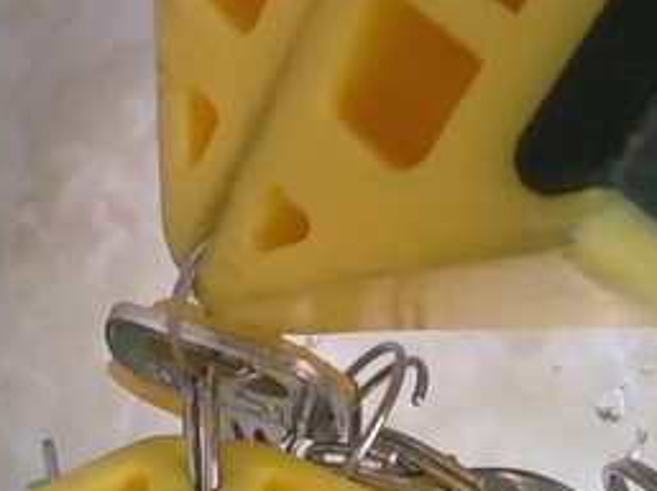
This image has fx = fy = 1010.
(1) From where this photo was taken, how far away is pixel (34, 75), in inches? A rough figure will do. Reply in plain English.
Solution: 10 inches or so.
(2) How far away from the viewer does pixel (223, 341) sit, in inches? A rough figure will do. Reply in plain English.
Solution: Close to 4 inches.
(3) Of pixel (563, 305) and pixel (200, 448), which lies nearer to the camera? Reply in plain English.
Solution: Pixel (563, 305) is in front.
